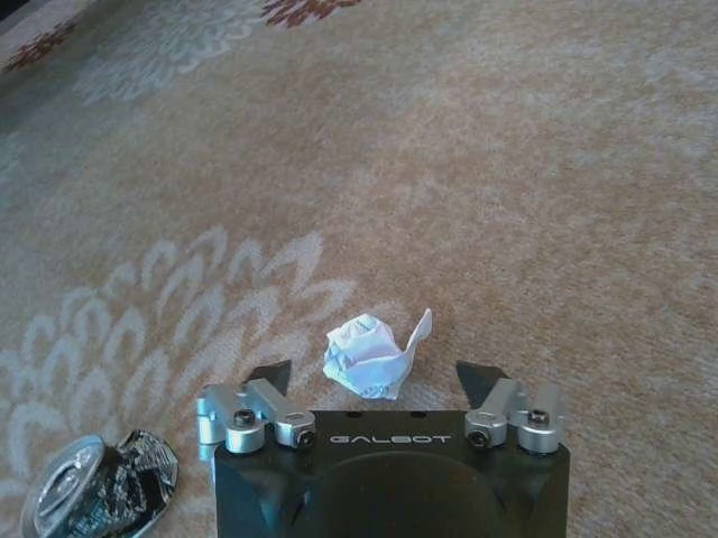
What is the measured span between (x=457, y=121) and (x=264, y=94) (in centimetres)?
24.8

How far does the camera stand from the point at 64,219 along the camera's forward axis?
1.622 feet

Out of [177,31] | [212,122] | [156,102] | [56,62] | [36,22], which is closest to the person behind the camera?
[212,122]

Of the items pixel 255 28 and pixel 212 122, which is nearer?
pixel 212 122

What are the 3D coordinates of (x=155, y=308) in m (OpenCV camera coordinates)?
(-0.160, 0.029, 0.354)

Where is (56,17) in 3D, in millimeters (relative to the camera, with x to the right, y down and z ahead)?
(-776, -669, 1137)

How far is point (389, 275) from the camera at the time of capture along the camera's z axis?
29.4 cm

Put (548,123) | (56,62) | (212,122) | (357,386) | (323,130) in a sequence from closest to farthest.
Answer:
(357,386), (548,123), (323,130), (212,122), (56,62)

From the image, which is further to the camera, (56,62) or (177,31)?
(56,62)

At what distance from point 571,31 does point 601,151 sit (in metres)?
0.155

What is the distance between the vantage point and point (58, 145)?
62.7cm

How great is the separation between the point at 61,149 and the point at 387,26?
48.0 cm

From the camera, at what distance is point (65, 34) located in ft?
3.298

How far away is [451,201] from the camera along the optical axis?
1.028 feet

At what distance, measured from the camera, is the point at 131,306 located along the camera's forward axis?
366 millimetres

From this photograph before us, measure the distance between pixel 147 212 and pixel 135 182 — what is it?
0.070m

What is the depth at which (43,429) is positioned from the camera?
0.320m

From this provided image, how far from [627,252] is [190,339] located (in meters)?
0.292

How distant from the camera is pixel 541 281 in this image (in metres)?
0.255

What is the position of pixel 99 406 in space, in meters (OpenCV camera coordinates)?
(-0.183, 0.096, 0.314)

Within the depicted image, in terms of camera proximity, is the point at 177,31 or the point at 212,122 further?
the point at 177,31

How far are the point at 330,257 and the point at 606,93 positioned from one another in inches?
9.36

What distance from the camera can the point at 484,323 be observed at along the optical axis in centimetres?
25.2
